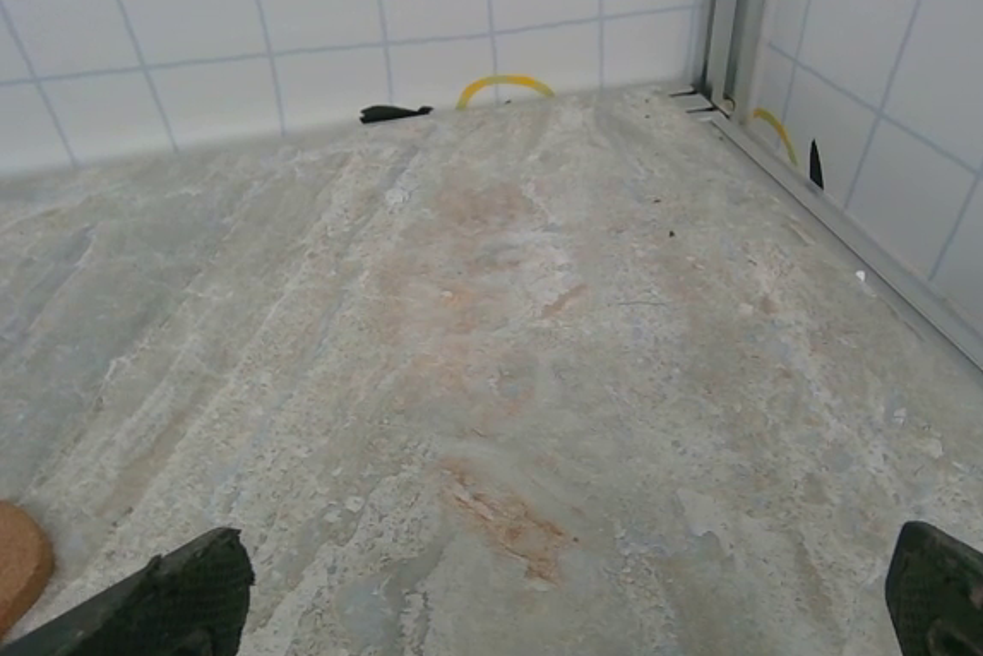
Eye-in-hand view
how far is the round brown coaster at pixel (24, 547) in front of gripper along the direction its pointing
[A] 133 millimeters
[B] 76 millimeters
[B] 76 millimeters
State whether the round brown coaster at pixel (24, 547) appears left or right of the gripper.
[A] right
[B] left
[B] left
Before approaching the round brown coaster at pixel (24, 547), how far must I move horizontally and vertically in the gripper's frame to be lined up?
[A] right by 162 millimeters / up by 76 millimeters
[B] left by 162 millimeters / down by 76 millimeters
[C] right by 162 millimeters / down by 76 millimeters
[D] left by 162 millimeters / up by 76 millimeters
[B] left by 162 millimeters / down by 76 millimeters
